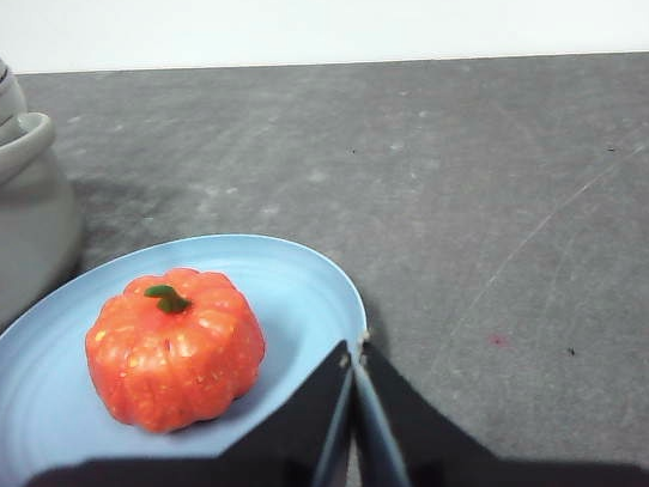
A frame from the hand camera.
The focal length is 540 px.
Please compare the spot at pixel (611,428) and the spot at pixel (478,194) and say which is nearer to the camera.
spot at pixel (611,428)
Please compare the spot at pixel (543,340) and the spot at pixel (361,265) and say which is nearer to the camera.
spot at pixel (543,340)
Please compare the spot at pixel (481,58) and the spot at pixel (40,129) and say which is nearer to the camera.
spot at pixel (40,129)
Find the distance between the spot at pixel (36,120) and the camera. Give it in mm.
300
